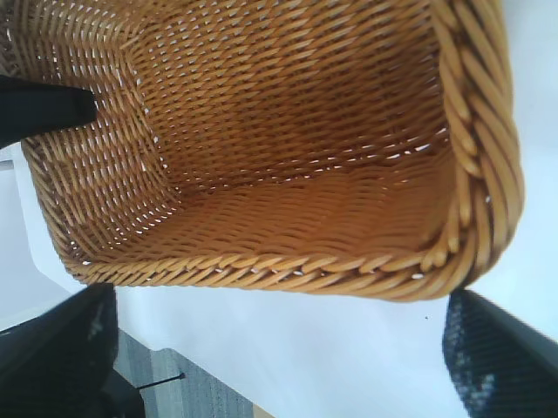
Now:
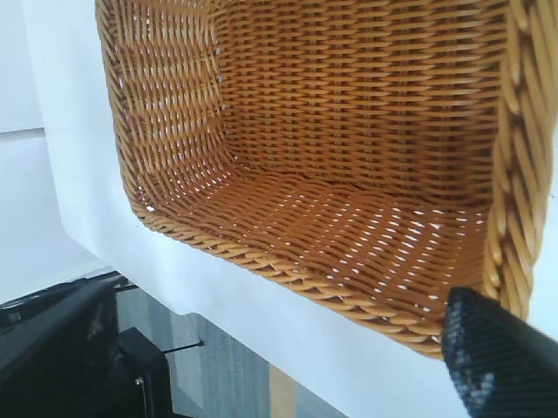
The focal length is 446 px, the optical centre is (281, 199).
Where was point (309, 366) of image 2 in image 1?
[286, 399]
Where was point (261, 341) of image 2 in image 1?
[238, 376]
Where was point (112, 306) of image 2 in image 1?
on the gripper
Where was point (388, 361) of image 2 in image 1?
[366, 392]
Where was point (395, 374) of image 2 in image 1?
[373, 405]
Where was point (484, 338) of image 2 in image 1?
on the gripper
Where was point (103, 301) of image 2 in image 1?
on the gripper
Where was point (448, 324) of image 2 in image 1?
on the gripper
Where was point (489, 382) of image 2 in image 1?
on the gripper
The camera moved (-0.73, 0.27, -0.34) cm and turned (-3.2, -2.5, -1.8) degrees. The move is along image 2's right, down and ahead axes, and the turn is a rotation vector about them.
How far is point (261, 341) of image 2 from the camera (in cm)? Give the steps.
In image 1: (238, 376)
Lens distortion: small
Without the rotation = (238, 376) rotated by (3.2, 2.5, 1.8) degrees = (253, 346)
Disparity in x = 253 − 261 = -8 px, too small to triangulate
Depth by eye ≈ 40.1 cm
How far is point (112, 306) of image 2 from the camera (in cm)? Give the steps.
In image 1: it moves with the camera, so can't triangulate
Depth by eye ≈ 11.7 cm
